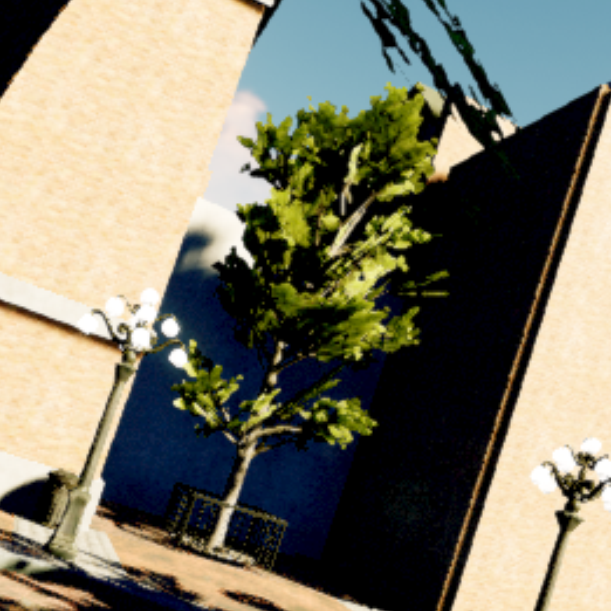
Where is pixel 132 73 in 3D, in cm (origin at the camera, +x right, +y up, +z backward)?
(-288, 371, -1301)

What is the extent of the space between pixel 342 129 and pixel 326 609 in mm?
9732

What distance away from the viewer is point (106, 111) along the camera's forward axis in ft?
41.9

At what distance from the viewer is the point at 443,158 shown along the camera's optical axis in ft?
73.1

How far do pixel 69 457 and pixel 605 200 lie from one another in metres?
11.8

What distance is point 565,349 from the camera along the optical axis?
50.8 ft

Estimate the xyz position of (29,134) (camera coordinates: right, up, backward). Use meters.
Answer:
(-4.39, 2.62, -12.32)

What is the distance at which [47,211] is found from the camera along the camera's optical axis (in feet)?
40.3

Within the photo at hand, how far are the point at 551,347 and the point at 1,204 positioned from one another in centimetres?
1059

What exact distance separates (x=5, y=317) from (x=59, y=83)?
3842mm

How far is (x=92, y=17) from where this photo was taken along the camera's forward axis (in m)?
12.9

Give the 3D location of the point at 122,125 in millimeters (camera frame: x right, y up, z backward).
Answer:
(-3024, 2869, -12852)

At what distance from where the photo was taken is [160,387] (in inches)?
742

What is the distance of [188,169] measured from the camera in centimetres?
1314

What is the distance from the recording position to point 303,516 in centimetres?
1974

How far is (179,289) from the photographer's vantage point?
19.3m

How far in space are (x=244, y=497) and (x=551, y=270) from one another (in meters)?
9.45
